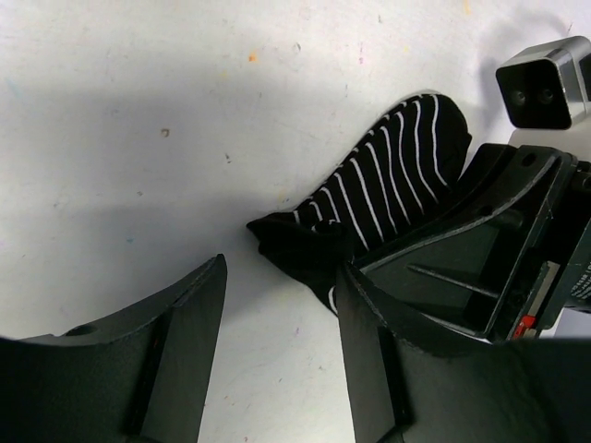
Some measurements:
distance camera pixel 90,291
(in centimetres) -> Approx. 12.5 centimetres
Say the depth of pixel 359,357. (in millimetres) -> Approx. 95 millimetres
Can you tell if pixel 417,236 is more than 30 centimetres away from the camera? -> No
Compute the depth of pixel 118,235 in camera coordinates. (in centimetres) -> Approx. 12.5 centimetres
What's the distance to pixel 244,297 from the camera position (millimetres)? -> Approx. 166 millimetres
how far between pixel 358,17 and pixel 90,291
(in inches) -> Approx. 6.1 inches
